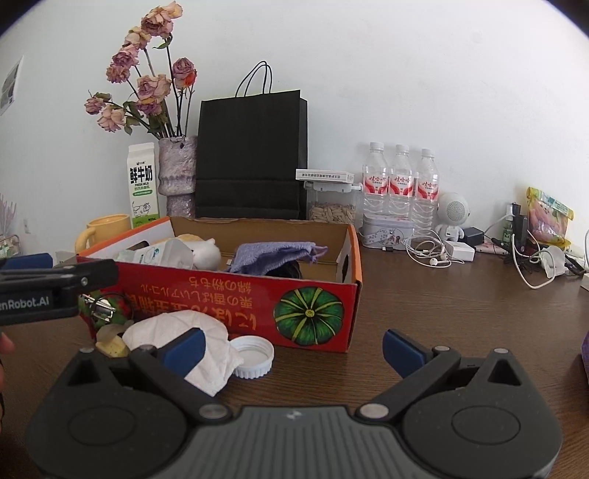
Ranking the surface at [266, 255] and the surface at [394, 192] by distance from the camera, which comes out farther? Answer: the surface at [394, 192]
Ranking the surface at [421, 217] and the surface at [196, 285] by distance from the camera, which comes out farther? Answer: the surface at [421, 217]
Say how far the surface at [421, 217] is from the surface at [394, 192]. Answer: about 9.0 cm
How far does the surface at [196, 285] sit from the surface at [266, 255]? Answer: about 7.0 cm
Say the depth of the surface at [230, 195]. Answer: about 60.0 cm
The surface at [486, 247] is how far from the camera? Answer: about 56.1 cm
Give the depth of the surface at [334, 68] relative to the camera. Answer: about 54.8 cm
